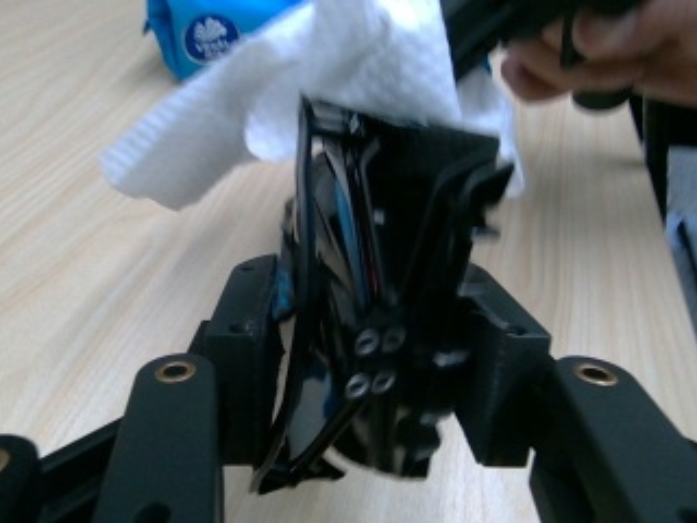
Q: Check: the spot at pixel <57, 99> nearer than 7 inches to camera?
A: no
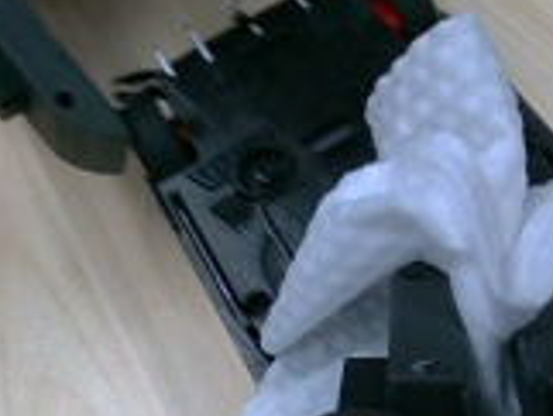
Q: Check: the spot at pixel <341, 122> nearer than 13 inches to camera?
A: yes
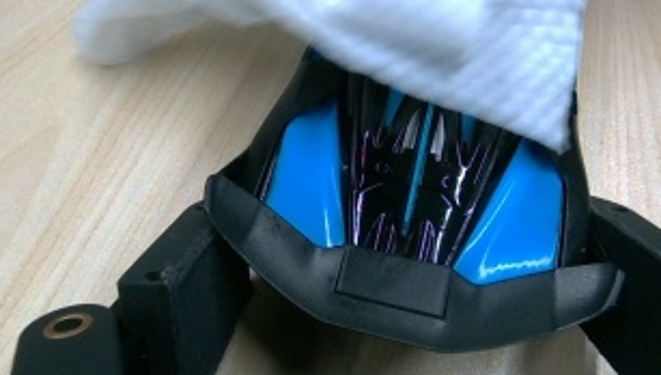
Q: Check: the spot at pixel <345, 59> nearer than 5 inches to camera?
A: yes
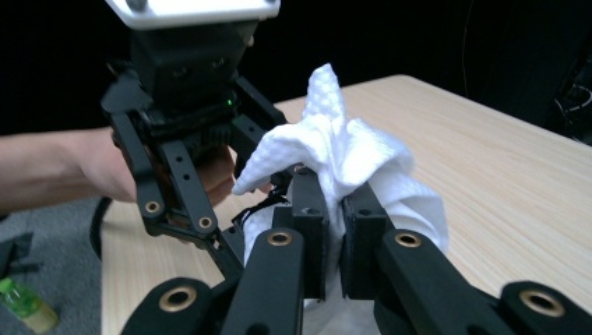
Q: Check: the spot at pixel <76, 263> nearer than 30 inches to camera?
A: no
